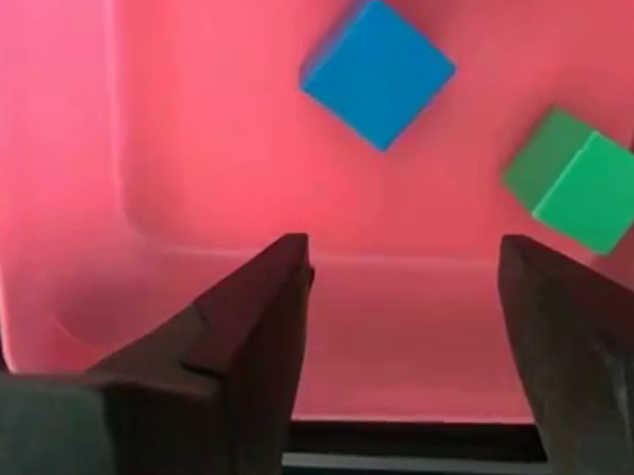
1. Would cropping away the right half of this picture keep the part of the red tray at (x=40, y=103) in view?
Yes.
2. If this image were split down the middle into two tiles, which tile would lack the part of the red tray at (x=40, y=103), left or right?
Right.
